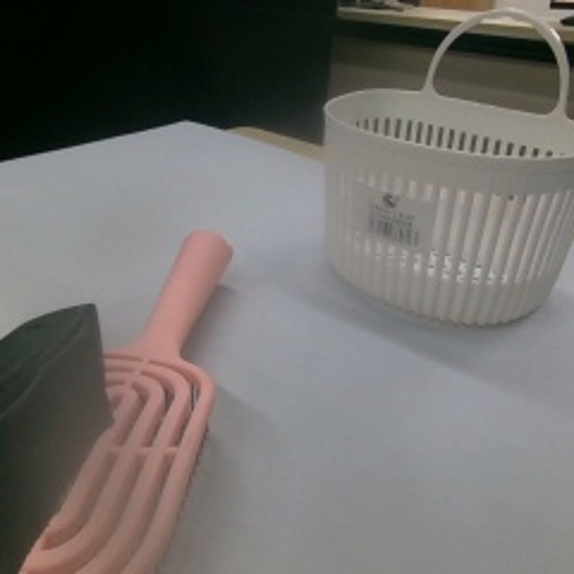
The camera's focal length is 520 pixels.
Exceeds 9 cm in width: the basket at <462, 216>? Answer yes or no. Yes
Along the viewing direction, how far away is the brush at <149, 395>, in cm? 19.7 cm
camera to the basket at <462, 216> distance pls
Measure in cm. 25.5 cm
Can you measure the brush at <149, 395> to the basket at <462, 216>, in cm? 16.6 cm
